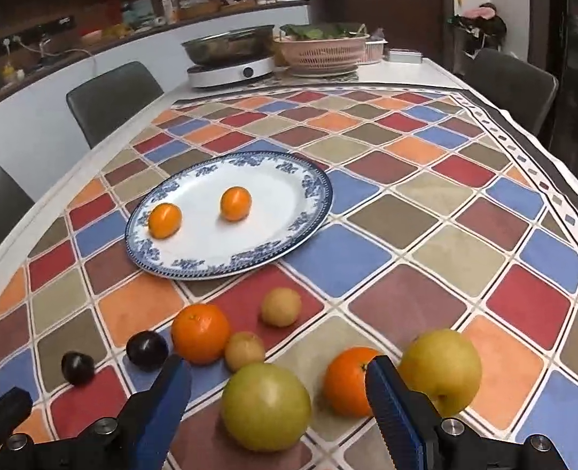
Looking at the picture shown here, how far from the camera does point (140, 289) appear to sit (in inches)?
10.39

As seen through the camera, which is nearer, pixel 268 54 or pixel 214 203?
pixel 214 203

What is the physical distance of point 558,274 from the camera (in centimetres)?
22.2

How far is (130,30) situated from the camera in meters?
1.651

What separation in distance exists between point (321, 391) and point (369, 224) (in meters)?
0.165

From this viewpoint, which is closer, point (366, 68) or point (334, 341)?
point (334, 341)

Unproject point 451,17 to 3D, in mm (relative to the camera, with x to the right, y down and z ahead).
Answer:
(1065, -1467, 1637)

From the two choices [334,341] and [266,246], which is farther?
[266,246]

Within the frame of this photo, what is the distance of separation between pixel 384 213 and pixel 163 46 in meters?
1.933

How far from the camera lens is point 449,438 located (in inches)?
2.60

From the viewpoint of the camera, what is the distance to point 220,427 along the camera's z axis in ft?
0.547

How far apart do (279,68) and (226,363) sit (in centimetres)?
94.1

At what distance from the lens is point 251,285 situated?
254mm

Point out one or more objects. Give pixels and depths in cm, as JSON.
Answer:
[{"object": "yellow pear-like fruit", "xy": [440, 369], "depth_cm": 14.0}, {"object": "large green round fruit", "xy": [266, 407], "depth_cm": 14.0}, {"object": "white cooker", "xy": [225, 76], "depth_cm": 75.8}]

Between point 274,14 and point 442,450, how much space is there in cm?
205.6

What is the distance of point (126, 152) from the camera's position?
0.544m

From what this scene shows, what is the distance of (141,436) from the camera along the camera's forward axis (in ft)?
0.227

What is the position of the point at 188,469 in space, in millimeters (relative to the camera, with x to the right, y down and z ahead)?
(-57, 131, 146)
